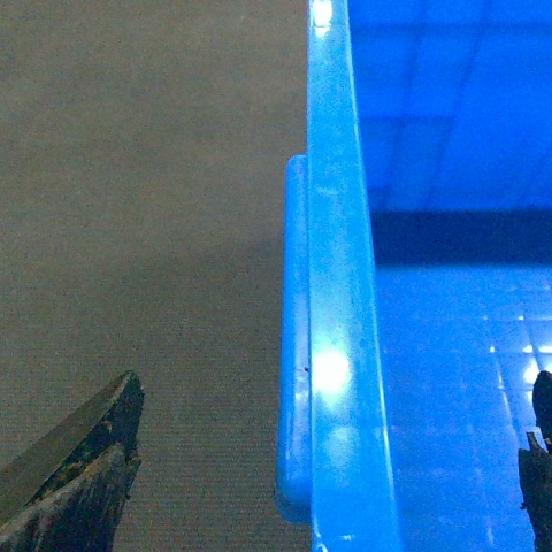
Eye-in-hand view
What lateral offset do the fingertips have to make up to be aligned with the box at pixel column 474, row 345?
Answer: right 3.8 in
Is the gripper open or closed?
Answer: The gripper is open.
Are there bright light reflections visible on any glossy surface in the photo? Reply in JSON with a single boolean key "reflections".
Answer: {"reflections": true}
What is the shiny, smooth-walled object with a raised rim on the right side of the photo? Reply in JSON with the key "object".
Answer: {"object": "blue plastic bin"}
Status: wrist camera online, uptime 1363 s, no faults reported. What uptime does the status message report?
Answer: 1363 s
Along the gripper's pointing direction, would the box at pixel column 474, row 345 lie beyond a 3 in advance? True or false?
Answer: true
